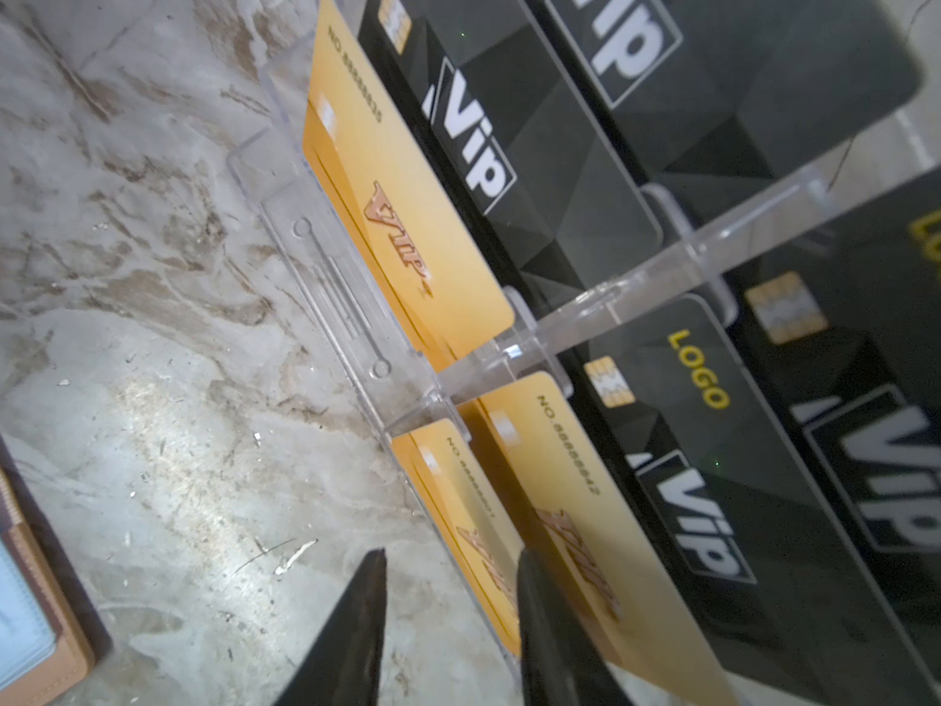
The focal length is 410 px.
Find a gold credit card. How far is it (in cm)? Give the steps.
Location: (434, 276)
Edge pixels: (312, 67), (475, 348)
Apparent size = √((475 − 312)² + (348 − 67)²) = 325 px
Real size ≈ 8.4 cm
Depth = focal length × real size / apparent size = 410 × 8.4 / 325 = 10.6 cm
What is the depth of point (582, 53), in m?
0.082
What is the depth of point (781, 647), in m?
0.089
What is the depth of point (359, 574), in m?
0.085
